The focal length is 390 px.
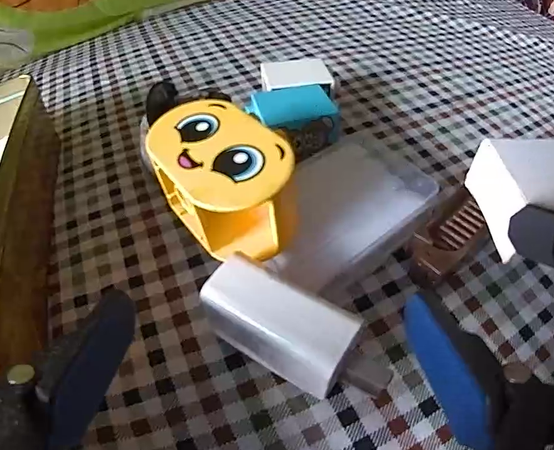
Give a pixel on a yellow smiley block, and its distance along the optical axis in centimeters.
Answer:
(218, 171), 11.9 centimeters

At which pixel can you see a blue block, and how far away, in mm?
[293,111], 181 mm

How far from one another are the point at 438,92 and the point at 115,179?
8.77 inches

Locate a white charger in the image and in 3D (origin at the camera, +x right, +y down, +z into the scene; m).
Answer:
(287,327), at (0.003, 0.029, 0.105)

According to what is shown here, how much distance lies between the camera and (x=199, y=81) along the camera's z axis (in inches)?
10.40

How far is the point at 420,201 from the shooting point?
152 mm

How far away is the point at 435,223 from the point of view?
0.15 metres

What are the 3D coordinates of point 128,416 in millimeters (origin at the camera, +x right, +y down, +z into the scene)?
(-53, 70, 119)

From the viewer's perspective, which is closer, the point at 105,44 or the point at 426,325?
the point at 426,325

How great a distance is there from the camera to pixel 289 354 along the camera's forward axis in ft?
0.34

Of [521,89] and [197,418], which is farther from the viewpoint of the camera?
[521,89]

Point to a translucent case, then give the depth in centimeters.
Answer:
(356, 214), 14.8 centimeters

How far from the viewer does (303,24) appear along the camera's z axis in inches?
12.87

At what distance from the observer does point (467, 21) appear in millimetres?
333

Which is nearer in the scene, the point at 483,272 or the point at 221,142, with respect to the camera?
the point at 221,142

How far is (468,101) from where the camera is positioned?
23.8cm

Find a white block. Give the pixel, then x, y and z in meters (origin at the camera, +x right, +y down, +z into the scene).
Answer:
(296, 75), at (0.011, -0.084, 0.205)

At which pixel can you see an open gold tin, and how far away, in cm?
(10, 164), 14.3 cm

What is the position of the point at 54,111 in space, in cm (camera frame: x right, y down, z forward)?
(-17.4, -8.5, 25.4)

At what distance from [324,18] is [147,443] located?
36.8cm

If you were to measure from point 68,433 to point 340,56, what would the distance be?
0.29 metres

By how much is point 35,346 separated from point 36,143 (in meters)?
0.11

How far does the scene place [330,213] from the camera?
14.9cm
